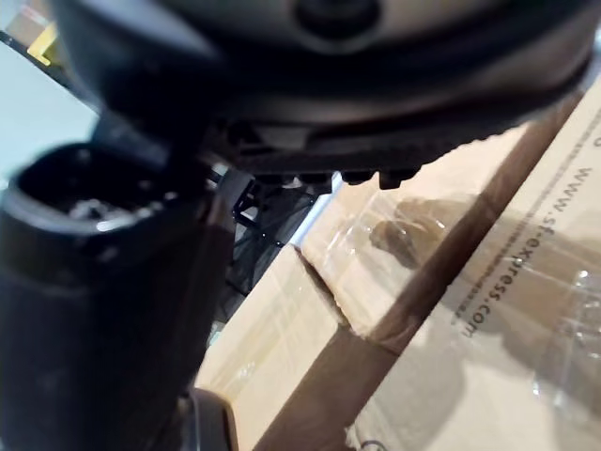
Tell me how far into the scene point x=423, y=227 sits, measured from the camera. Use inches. roughly 7.7 in
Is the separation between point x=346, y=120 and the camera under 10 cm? yes
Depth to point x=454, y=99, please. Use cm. roughly 4.8 cm
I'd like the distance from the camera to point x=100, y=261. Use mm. roughly 41 mm
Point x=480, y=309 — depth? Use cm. roughly 15.9 cm
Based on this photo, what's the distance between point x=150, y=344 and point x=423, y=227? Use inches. roughly 7.2 in
